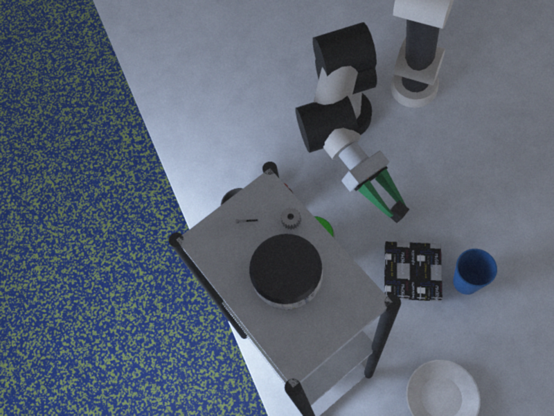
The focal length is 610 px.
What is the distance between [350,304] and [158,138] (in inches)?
37.75

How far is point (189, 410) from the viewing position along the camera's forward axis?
205.2 cm

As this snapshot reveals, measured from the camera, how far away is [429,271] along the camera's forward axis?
133.0 cm

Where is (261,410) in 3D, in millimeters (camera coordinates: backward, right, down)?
(-2031, -52, 670)

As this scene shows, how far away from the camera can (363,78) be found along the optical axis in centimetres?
131.2

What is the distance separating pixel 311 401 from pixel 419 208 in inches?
23.76

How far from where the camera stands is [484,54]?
5.113 feet

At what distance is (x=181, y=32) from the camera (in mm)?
1673

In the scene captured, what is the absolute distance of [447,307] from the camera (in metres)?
1.323

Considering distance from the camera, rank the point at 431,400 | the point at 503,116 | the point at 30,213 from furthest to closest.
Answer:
the point at 30,213 > the point at 503,116 > the point at 431,400

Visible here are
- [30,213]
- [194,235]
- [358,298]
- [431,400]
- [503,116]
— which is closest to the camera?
[358,298]

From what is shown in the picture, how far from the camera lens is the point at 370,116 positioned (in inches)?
58.39

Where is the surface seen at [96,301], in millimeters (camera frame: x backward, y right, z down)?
(-2228, -654, 340)

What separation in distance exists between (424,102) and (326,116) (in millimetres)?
356

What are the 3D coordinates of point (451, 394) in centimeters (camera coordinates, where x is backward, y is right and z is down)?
(-125.1, 35.6, 38.0)

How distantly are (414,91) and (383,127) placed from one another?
0.369 ft

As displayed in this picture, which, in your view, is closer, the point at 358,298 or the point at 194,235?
the point at 358,298

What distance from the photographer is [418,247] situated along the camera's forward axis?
1.352 metres

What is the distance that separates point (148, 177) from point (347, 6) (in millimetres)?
1103

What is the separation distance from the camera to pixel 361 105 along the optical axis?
149.4 cm

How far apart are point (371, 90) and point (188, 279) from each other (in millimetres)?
1041

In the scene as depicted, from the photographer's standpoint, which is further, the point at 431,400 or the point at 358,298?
the point at 431,400
